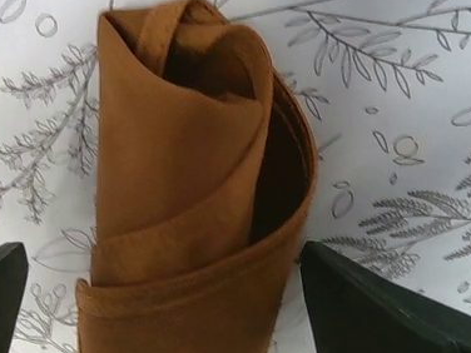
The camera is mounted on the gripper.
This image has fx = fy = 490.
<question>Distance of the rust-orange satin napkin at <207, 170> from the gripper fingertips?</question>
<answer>47 mm</answer>
